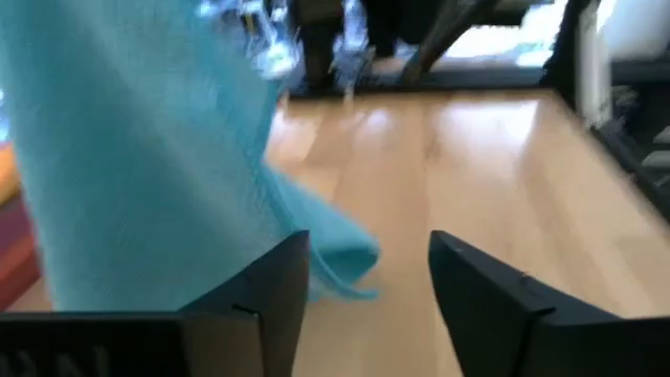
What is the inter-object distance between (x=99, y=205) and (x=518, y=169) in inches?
15.01

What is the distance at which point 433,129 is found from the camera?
0.467 metres

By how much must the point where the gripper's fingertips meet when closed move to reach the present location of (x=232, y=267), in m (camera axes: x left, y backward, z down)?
(0.057, -0.041, 0.015)

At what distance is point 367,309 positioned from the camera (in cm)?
24.9

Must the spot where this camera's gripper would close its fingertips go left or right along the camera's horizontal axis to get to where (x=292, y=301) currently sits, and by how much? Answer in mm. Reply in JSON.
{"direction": "left", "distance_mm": 21}

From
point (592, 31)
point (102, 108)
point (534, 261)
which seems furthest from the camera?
point (592, 31)

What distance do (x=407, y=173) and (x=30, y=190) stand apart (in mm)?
326

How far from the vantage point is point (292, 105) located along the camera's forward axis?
0.582 meters

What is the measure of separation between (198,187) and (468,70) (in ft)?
1.782

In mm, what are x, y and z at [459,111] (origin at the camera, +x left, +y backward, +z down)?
(-181, -505, -120)

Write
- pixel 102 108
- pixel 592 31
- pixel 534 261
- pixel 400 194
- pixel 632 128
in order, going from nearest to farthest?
pixel 102 108
pixel 534 261
pixel 400 194
pixel 592 31
pixel 632 128

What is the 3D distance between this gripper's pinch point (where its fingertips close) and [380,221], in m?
0.217

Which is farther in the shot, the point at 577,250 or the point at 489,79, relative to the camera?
the point at 489,79

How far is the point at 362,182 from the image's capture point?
0.379m

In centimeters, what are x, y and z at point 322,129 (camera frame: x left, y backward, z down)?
(2.2, -49.7, -9.2)

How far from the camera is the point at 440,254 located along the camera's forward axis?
92 mm

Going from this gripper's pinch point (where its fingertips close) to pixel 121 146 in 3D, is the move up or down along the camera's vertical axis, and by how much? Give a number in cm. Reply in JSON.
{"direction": "up", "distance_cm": 3.7}

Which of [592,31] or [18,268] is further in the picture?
[592,31]

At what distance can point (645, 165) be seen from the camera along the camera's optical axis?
0.343 meters

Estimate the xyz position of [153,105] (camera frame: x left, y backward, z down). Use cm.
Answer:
(6.9, -12.6, -3.2)

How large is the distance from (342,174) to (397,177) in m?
0.063

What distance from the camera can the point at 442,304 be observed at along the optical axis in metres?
0.090

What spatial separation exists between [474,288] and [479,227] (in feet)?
0.828

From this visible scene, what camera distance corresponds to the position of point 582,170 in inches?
14.30

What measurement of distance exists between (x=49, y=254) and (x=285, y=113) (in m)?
0.452

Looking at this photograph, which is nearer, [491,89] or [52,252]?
[52,252]

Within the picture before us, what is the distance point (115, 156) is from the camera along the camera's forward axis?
0.424 ft
